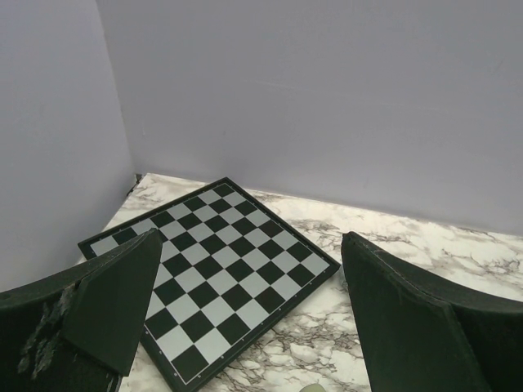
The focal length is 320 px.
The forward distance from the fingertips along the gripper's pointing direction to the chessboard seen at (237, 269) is 0.17 m.
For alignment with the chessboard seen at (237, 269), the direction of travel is left.
